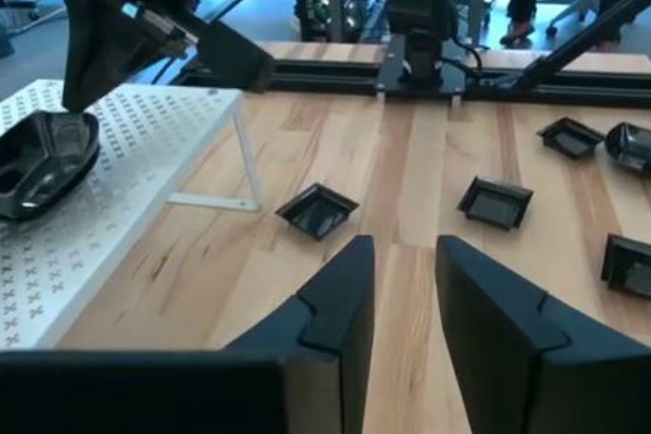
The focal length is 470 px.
Measured from the camera, the small square glossy black plate at column 314, row 211 is 483 mm away.
The small square glossy black plate at column 314, row 211 measures 54 mm across.
The depth at the glossy black wavy-rimmed plate at column 16, row 178 is 309 mm.
